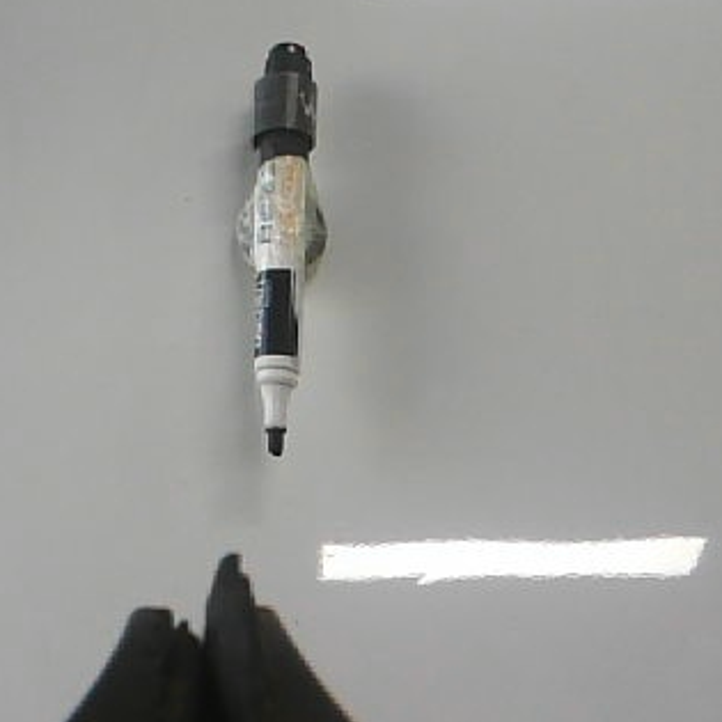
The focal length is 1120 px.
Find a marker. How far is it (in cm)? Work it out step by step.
Position in the image: (285, 237)
Endpoints: (284, 44), (284, 436)
Size in pixels = 436 − 44 = 392 px
True size ≈ 12.7 cm
Depth = focal length × true size ÷ size in pixels = 1120 × 12.7 ÷ 392 = 36.3 cm
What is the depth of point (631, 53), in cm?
38.9
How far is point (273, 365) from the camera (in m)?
0.34
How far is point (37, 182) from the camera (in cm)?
39.0
